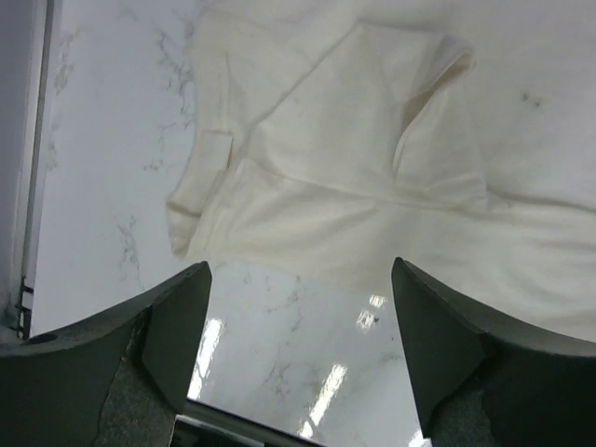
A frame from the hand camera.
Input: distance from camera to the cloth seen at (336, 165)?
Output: 12.1 inches
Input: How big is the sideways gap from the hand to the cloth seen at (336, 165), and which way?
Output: right by 1.2 inches
